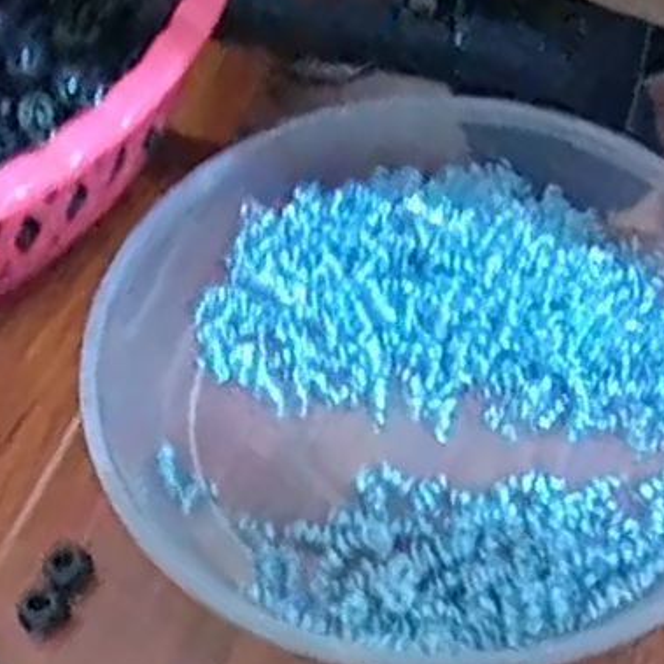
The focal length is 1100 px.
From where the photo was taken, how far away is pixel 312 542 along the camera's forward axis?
354 millimetres

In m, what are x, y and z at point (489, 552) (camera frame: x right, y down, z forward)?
(0.049, 0.069, 0.340)

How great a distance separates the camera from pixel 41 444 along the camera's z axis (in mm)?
393

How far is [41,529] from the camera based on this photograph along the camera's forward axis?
373 millimetres

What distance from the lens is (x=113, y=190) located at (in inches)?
15.21

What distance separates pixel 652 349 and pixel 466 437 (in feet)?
0.232

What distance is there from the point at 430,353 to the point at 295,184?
0.095 metres

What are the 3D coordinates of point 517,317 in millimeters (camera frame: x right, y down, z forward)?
(64, -5, 384)

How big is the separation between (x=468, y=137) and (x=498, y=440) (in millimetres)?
125

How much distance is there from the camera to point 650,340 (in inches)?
15.07

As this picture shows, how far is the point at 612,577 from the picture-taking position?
32.7 cm

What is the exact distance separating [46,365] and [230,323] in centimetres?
7.0

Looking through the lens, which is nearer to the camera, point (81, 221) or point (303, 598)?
point (303, 598)

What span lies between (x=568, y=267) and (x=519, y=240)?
0.066 ft

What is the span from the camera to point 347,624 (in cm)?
33.0

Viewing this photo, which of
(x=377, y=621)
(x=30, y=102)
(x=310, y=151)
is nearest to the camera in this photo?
(x=377, y=621)

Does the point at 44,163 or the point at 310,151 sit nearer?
the point at 44,163

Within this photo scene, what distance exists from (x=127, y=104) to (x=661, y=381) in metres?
0.200

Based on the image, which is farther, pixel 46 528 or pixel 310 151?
pixel 310 151

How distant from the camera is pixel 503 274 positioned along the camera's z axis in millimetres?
386

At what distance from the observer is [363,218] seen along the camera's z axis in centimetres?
42.0

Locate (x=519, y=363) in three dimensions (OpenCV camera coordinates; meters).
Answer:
(0.065, 0.011, 0.384)

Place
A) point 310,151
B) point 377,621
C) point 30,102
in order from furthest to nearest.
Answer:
point 310,151
point 30,102
point 377,621
